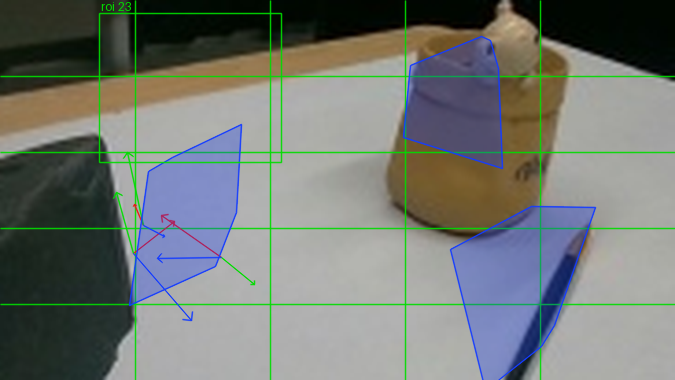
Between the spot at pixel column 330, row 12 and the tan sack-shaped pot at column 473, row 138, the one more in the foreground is the tan sack-shaped pot at column 473, row 138.
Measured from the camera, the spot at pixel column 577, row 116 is 54.0cm away.
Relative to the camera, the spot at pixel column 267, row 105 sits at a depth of 50.4cm.
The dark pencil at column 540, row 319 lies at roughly 30.7cm from the camera.
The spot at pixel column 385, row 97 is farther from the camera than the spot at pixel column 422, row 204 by 16.7cm.
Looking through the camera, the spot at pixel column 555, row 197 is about 41.7cm away.
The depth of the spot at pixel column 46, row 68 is 218.1cm.
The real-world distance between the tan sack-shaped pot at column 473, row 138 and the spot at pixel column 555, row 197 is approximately 9.1cm.
